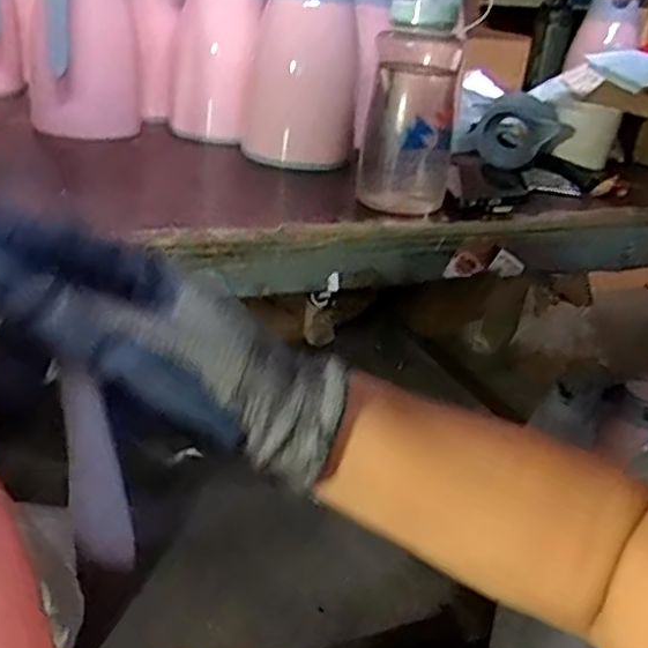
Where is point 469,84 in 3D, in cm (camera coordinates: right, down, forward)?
(27.0, -44.4, 134.3)

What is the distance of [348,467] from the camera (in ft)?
1.07

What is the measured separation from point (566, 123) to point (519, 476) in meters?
0.72

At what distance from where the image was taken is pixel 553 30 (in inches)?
53.21

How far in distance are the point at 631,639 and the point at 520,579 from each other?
53mm

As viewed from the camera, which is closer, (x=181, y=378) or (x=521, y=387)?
(x=181, y=378)

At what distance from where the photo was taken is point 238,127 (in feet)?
3.01

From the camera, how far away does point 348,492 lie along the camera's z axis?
33.4 cm

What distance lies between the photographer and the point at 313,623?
116.0 centimetres

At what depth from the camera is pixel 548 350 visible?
1.92 meters

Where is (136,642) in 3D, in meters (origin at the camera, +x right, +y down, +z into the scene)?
(-0.291, 0.495, 1.146)

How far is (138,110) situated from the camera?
95.6 cm

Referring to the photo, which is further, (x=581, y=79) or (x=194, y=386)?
(x=581, y=79)

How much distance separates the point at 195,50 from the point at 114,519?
76.0 cm

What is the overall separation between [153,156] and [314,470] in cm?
65.9

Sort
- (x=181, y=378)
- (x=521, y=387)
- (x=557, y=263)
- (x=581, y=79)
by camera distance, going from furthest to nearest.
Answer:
1. (x=521, y=387)
2. (x=581, y=79)
3. (x=557, y=263)
4. (x=181, y=378)

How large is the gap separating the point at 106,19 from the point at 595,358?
1571mm

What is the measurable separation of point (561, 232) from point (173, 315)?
0.60 m

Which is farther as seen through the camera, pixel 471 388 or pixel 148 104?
pixel 471 388

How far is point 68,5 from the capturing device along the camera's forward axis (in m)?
0.80

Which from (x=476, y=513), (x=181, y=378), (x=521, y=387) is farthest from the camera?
(x=521, y=387)

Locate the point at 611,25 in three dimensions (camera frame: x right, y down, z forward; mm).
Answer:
(521, -541, 1315)

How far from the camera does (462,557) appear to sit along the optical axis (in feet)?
1.16
